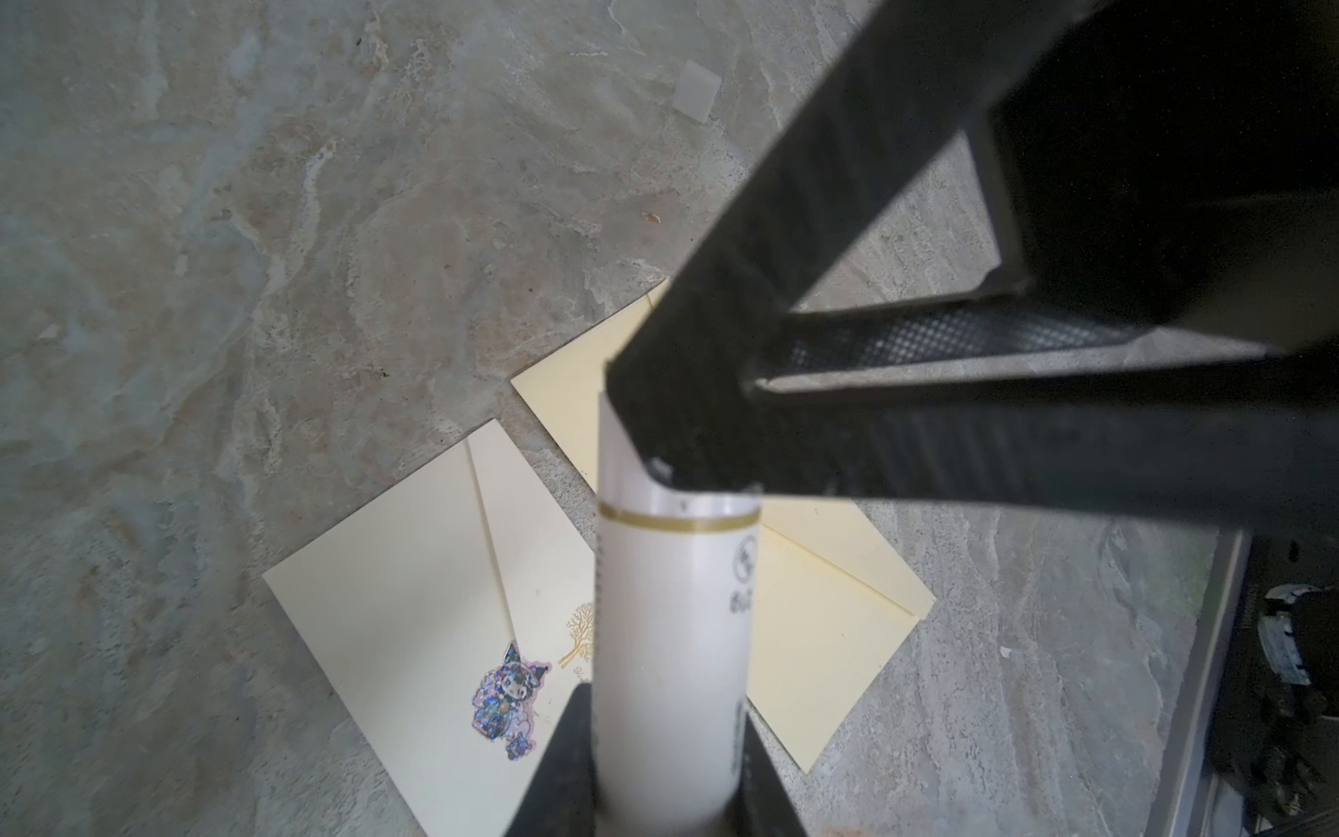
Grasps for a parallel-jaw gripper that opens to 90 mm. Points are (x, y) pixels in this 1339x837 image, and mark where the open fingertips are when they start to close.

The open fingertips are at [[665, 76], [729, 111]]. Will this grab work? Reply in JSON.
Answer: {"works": true}

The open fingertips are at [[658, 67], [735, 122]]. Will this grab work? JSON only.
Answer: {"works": true}

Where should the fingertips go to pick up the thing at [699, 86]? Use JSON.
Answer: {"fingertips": [[665, 75], [729, 112]]}

